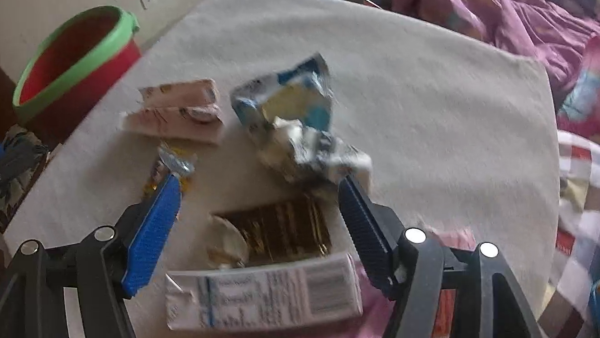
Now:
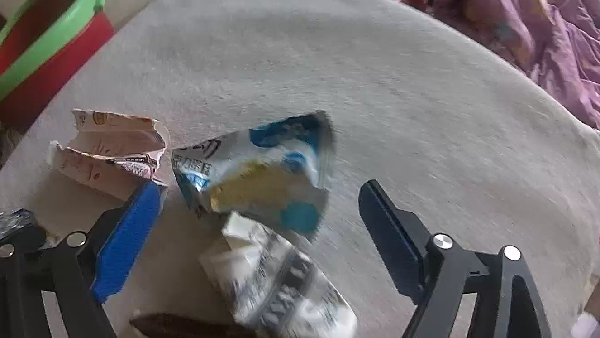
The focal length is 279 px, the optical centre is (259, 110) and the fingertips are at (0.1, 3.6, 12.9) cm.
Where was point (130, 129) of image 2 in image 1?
[191, 90]
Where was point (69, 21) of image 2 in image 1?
[115, 37]
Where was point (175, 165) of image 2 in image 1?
[233, 99]
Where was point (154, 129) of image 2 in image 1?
[212, 86]
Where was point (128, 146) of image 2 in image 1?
[189, 104]
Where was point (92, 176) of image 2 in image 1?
[161, 128]
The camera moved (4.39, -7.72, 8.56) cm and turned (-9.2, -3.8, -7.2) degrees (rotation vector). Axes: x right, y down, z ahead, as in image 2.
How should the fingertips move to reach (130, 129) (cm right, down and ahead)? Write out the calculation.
In image 1: (191, 90)
Lens distortion: small
Corrected for the turn = (191, 90) rotated by (9.2, 3.8, 7.2) degrees = (215, 37)
Disparity in y = 37 - 129 = -92 px
Pixels from centre = 37 - 110 = -73 px
Depth = (focal length * move down - pixels from centre * move ahead) / disparity = (279 * (-7.72) - (-73) * 8.56) / (-92) = (-2153.88 - (-624.88)) / (-92) = -1529 / (-92) = 16.6 cm
Right of the camera ≈ -8.4 cm
Down from the camera ≈ 1.3 cm
Offset = (right, down, depth) - fingertips = (-8.4, 1.3, 16.6) - (0.1, 3.6, 12.9) = (-8.5, -2.3, 3.7) cm
Between the fingers? no
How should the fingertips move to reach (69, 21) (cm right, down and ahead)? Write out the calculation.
In image 1: (115, 37)
Lens distortion: too large to triangulate
Depth by eye ≈ 22.4 cm
Right of the camera ≈ -19.4 cm
Down from the camera ≈ -9.0 cm
Offset = (right, down, depth) - fingertips = (-19.4, -9.0, 22.4) - (0.1, 3.6, 12.9) = (-19.5, -12.6, 9.5) cm
Between the fingers? no
